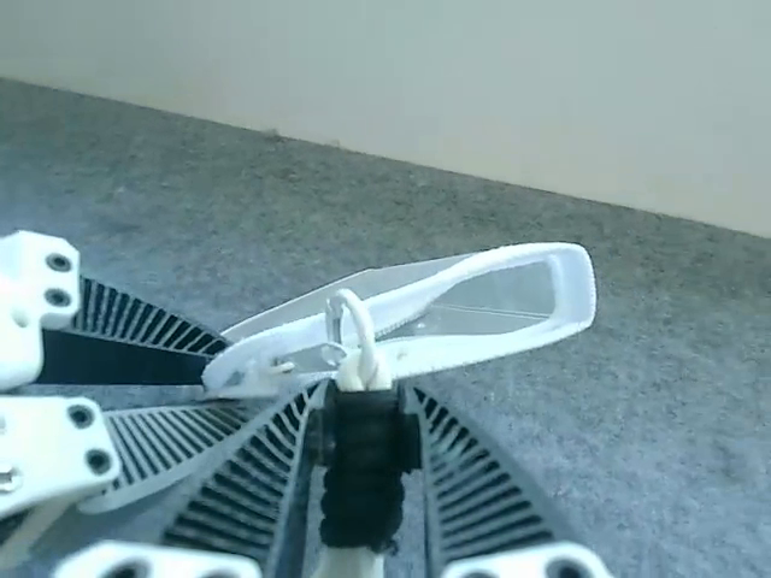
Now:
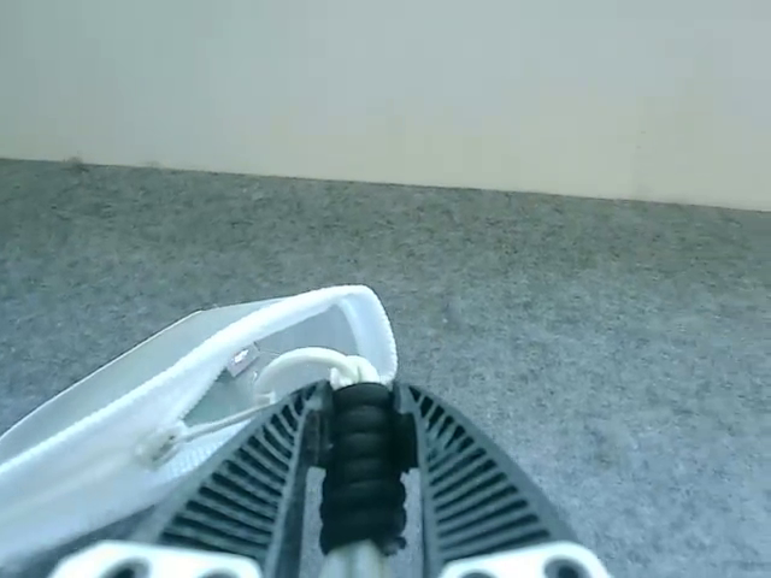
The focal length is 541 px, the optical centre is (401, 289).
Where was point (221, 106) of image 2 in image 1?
[405, 99]
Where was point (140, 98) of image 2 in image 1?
[339, 84]
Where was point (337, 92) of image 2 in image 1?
[513, 97]
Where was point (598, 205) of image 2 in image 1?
[754, 241]
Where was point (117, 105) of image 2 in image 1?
[318, 88]
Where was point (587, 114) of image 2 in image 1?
[758, 149]
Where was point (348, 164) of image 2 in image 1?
[507, 166]
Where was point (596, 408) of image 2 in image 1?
[728, 428]
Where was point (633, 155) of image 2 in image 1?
out of view
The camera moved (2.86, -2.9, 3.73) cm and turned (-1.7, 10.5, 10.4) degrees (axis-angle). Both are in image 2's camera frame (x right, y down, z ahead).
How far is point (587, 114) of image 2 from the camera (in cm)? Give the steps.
Match in image 1: (758, 149)
Lens distortion: small
With the camera's turn undone = (758, 149) rotated by (1.7, -10.5, -10.4) degrees = (604, 96)
Shift in y = 96 − 114 = -18 px
Pixels from centre = 96 − 289 = -193 px
Depth = (focal length × move down − pixels from centre × move ahead) / shift = (541 × (-2.9) − (-193) × 3.73) / (-18) = (-1568.9 − (-719.89)) / (-18) = -849.01 / (-18) = 47.2 cm
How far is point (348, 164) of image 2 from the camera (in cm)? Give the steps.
Match in image 1: (507, 166)
Lens distortion: small
With the camera's turn undone = (507, 166) rotated by (1.7, -10.5, -10.4) degrees = (382, 143)
Shift in x = 382 − 348 = 34 px
Pixels from centre = 382 − 401 = -19 px
Depth = (focal length × move right − pixels from centre × move ahead) / shift = (541 × 2.86 − (-19) × 3.73) / 34 = (1547.26 − (-70.87)) / 34 = 1618.13 / 34 = 47.6 cm
